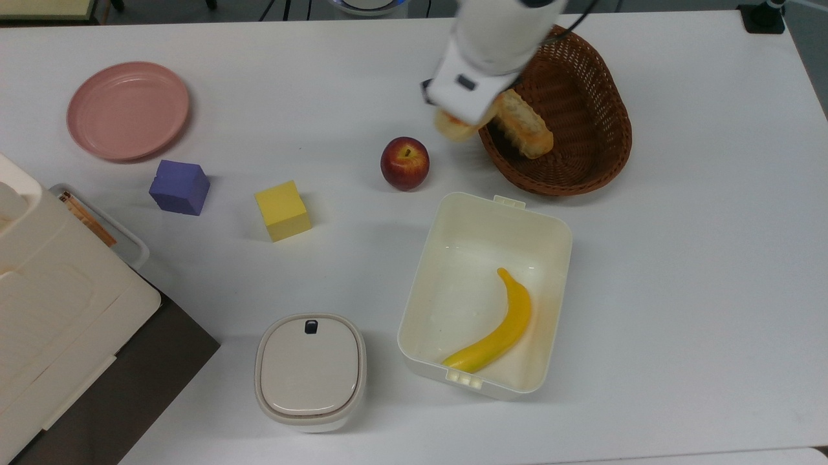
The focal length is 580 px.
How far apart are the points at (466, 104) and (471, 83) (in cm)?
2.1
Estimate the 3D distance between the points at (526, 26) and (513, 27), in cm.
1.2
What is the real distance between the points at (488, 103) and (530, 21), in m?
0.118
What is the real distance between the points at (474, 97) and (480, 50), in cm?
5.0
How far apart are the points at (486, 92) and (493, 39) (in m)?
0.075
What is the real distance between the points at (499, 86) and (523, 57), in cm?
3.8
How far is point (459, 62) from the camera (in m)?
0.589
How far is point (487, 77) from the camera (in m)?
0.588
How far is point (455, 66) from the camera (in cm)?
59.0
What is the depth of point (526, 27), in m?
0.495
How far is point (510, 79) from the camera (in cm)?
59.4
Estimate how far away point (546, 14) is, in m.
0.482
